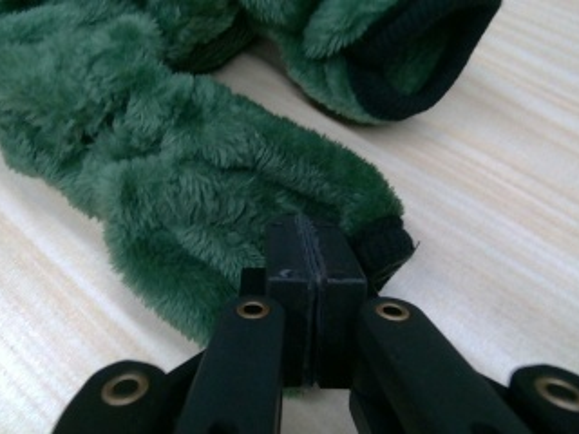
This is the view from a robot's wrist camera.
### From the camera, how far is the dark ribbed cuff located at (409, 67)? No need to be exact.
The dark ribbed cuff located at (409, 67) sits about 13cm away.

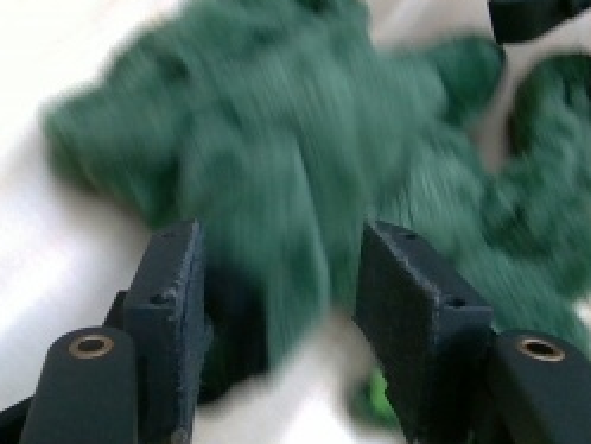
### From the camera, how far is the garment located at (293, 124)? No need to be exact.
The garment located at (293, 124) sits about 16cm away.

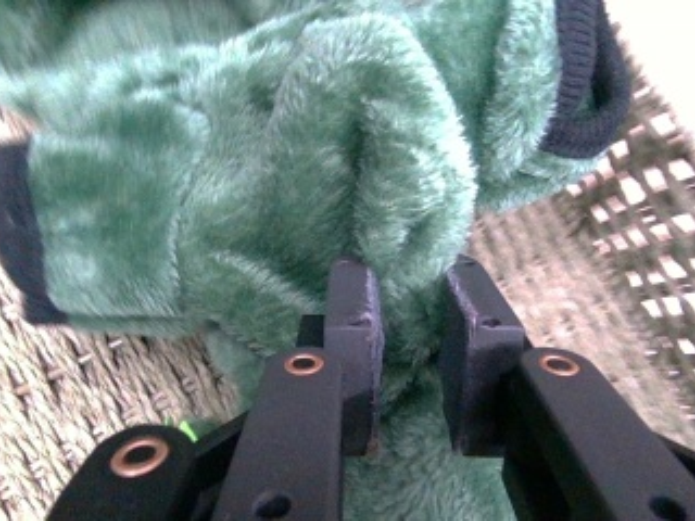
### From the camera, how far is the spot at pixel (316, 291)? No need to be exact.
The spot at pixel (316, 291) sits about 11cm away.

